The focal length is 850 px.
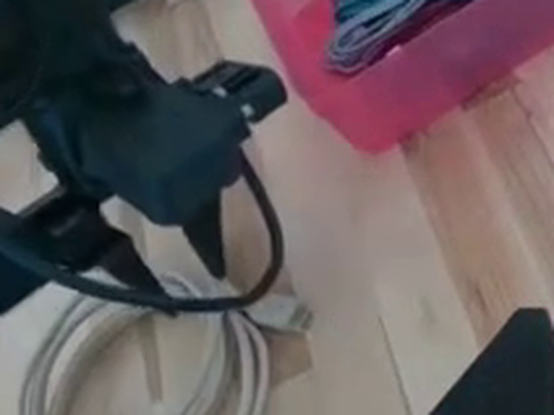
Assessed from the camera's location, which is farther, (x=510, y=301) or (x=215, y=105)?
(x=510, y=301)

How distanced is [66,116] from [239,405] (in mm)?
181

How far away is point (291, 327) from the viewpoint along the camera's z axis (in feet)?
1.584

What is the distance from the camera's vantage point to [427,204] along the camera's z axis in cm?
48.4

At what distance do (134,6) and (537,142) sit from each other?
1.321ft

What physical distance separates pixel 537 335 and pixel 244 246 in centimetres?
44.8

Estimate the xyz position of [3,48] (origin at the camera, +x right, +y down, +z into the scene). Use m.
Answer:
(-0.098, -0.059, 0.346)

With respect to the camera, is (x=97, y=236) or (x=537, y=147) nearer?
(x=97, y=236)

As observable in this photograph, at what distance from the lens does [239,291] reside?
52.1cm

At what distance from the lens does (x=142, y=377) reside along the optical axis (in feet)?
1.690

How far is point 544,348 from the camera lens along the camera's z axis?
88 mm

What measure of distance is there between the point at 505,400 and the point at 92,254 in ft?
1.189

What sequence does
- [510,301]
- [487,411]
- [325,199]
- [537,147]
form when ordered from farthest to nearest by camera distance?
[325,199]
[537,147]
[510,301]
[487,411]

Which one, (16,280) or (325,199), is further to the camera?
(325,199)

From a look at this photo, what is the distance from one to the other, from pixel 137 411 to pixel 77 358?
66 millimetres

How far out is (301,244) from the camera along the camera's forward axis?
1.694 ft

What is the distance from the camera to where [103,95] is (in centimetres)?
40.1

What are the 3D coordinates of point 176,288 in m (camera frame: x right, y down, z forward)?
(-0.057, 0.049, 0.546)

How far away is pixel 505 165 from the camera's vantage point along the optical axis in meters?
0.471

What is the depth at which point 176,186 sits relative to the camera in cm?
37.4

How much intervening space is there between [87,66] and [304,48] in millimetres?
241

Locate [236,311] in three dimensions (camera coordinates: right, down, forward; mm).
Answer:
(-20, 60, 504)

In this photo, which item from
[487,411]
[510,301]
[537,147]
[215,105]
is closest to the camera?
[487,411]
